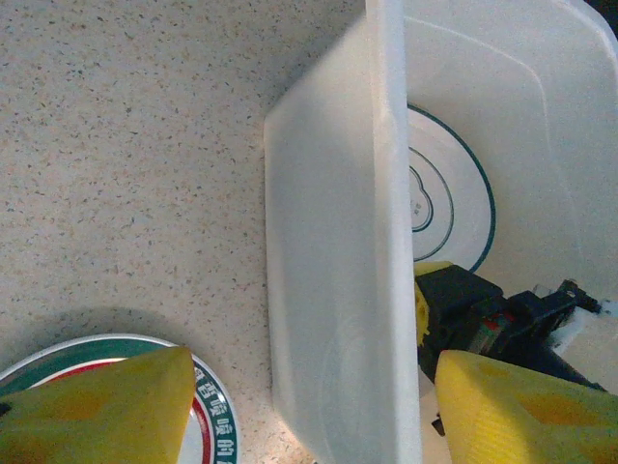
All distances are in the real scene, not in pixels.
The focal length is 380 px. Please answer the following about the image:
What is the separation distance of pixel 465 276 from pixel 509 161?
0.461ft

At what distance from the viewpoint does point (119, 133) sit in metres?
0.264

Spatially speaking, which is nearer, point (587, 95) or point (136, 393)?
point (136, 393)

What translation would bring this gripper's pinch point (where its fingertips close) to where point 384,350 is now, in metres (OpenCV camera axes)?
(0.030, 0.014, 0.059)

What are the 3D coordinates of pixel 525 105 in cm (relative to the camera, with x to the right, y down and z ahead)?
(18.1, -10.5, 31.0)

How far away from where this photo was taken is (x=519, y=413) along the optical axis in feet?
0.203

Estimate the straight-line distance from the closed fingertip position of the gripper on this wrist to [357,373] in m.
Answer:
0.102

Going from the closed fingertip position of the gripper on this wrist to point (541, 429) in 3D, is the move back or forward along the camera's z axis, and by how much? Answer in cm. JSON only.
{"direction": "back", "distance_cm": 3.6}

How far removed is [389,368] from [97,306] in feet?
0.664

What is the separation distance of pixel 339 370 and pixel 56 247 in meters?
0.196

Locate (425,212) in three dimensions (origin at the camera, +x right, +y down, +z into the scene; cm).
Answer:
(11.7, -1.9, 37.9)

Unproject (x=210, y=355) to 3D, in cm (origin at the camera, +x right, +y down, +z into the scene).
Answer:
(-7.5, 9.5, 28.7)

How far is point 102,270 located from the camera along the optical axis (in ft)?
0.834

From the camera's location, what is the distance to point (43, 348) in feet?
0.773

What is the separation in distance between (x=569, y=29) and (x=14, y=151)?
37.2 centimetres

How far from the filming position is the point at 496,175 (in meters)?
0.338

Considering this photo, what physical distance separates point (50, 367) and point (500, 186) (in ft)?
1.207

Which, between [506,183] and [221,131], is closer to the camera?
[221,131]

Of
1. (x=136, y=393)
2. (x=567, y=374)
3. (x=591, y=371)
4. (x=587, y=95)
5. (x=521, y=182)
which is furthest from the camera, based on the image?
(x=521, y=182)

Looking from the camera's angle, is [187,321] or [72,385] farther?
[187,321]

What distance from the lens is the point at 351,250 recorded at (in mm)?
189

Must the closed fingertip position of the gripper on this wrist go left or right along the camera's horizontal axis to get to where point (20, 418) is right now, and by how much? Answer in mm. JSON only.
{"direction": "left", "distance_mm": 48}

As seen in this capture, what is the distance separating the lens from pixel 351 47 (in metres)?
0.193

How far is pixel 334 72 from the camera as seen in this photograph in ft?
0.681

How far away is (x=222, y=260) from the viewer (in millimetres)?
296

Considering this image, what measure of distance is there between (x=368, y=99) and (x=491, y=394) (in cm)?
13.9

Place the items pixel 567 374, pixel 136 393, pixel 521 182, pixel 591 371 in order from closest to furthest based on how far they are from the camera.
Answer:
pixel 136 393, pixel 567 374, pixel 591 371, pixel 521 182
